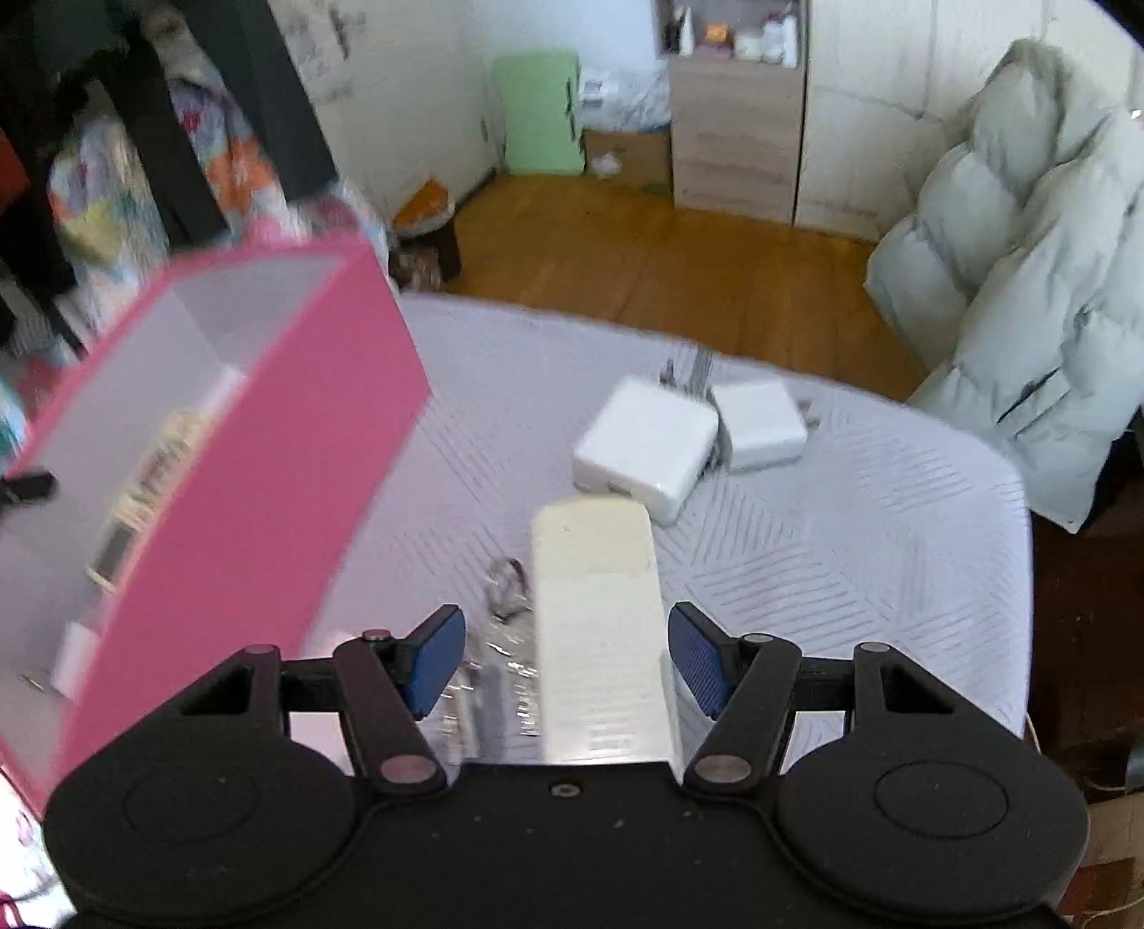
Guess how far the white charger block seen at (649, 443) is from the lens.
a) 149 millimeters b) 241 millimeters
b) 241 millimeters
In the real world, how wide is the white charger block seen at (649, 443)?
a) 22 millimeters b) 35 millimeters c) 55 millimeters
c) 55 millimeters
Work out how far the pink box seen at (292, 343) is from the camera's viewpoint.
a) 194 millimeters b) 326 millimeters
a) 194 millimeters
